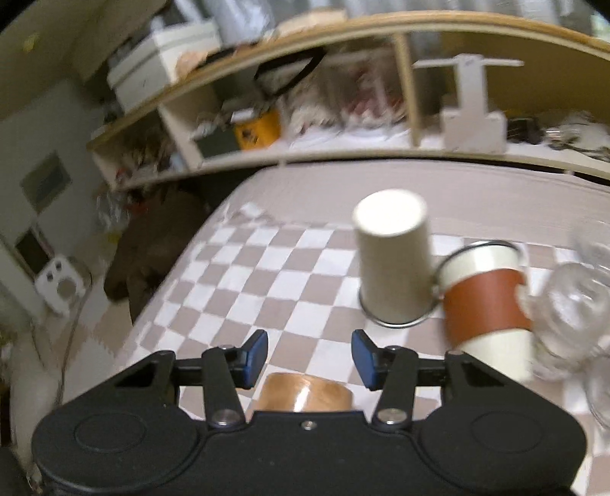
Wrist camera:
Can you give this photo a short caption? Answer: Cups on a checkered table below a cluttered shelf
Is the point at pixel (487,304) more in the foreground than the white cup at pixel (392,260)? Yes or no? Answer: yes
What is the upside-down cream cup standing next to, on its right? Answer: It is next to a cream mug with a wide band around it.
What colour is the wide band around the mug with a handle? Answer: reddish brown
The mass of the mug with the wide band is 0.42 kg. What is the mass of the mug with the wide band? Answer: The mug with the wide band has a mass of 0.42 kg.
